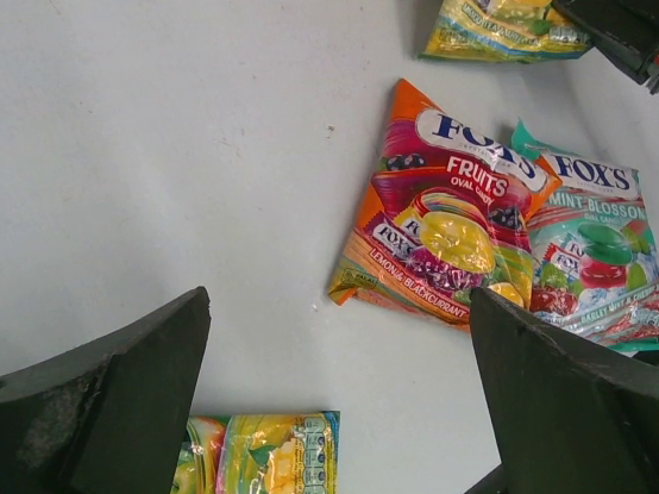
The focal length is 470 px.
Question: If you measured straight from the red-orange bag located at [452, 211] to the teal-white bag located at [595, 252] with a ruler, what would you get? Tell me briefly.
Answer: Around 12.6 cm.

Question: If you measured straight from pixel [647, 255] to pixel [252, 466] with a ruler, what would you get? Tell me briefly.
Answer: Around 31.7 cm.

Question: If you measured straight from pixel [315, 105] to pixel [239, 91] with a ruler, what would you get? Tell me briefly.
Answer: Around 4.9 cm.

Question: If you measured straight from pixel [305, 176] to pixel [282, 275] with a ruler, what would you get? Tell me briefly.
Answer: Around 6.3 cm.

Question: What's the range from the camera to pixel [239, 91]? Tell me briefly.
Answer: Depth: 28.1 cm.

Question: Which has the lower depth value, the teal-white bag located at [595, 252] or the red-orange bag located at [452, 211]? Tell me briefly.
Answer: That's the red-orange bag.

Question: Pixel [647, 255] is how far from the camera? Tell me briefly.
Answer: I'd estimate 34.2 cm.

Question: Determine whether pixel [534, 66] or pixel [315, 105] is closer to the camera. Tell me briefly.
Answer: Looks like pixel [315, 105].

